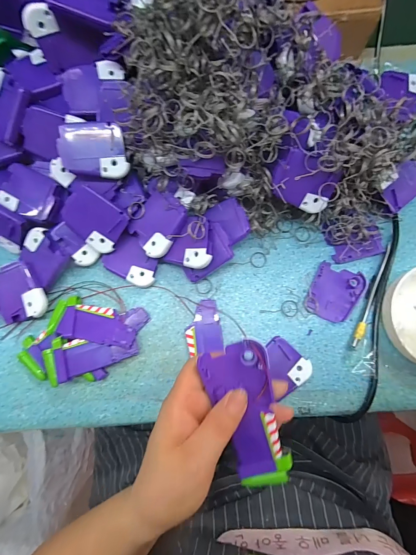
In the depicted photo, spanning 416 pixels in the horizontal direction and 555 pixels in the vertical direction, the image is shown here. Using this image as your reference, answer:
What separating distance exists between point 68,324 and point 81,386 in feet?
0.221

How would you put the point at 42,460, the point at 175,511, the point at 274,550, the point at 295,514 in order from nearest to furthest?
1. the point at 175,511
2. the point at 274,550
3. the point at 295,514
4. the point at 42,460

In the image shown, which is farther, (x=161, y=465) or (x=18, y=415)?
(x=18, y=415)

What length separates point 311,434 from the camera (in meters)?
0.404

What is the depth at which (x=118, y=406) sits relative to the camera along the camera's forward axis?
29.9cm

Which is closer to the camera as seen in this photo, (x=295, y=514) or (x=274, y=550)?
(x=274, y=550)

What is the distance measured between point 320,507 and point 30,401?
0.310m

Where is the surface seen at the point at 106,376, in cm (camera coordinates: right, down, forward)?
(-10.7, 10.5, 30.4)

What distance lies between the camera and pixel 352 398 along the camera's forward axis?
296 mm

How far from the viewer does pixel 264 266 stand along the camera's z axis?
326mm

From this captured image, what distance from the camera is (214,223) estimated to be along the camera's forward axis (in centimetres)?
29.8

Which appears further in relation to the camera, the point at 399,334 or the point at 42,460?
the point at 42,460

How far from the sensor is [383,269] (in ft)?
1.021

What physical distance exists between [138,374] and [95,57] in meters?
0.325

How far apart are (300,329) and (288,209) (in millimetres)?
131

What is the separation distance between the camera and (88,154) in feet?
0.908

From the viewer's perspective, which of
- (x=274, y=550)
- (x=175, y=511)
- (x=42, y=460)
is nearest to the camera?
(x=175, y=511)

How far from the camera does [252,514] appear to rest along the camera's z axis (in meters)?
0.283

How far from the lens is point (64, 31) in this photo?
0.884 feet

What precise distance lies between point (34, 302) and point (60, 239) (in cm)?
7.0

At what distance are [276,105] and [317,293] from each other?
7.57 inches

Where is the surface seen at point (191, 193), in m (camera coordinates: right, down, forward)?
(-0.017, -0.090, 0.309)

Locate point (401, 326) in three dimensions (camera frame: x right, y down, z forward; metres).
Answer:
(0.189, 0.048, 0.281)
